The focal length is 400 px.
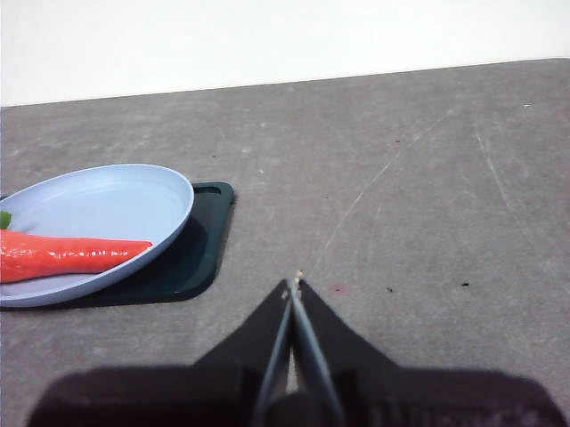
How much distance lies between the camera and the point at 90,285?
0.914 feet

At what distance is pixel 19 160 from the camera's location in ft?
1.774

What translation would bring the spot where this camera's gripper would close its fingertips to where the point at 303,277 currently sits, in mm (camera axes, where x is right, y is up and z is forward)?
(8, -20, 184)

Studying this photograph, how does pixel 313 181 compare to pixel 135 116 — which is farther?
pixel 135 116

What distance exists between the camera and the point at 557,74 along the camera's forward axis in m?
0.632

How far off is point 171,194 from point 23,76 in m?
0.551

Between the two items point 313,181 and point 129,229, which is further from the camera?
point 313,181

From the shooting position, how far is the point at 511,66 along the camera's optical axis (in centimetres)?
69.1

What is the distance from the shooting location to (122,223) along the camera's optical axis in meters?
0.372

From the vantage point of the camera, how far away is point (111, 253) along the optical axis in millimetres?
301

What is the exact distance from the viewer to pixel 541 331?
0.812 ft

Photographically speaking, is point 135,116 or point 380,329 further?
point 135,116

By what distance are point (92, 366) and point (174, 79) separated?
588 mm

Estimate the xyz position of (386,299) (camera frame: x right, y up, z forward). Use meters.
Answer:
(0.066, -0.061, 0.280)

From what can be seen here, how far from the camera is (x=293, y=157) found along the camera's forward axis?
1.560 feet

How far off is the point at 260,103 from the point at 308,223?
13.64 inches

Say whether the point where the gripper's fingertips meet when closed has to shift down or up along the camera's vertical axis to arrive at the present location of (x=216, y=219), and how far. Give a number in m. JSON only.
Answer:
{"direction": "up", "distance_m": 0.023}

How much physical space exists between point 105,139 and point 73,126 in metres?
0.095

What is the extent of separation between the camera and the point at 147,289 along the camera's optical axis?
0.987ft

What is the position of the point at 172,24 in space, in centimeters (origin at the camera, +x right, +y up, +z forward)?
(-20.1, 31.6, 67.9)

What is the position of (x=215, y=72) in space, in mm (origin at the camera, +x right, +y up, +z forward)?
(-136, 251, 721)

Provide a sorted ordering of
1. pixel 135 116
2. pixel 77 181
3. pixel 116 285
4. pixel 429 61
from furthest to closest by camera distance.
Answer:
pixel 429 61 > pixel 135 116 > pixel 77 181 > pixel 116 285

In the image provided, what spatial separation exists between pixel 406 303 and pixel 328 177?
18.8 cm

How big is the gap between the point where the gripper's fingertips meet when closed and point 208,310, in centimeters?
18.0

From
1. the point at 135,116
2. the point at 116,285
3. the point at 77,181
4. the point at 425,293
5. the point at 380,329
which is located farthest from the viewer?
the point at 135,116

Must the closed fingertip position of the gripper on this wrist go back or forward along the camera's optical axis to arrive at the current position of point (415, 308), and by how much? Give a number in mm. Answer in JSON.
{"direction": "forward", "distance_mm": 148}

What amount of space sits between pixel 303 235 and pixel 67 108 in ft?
1.926
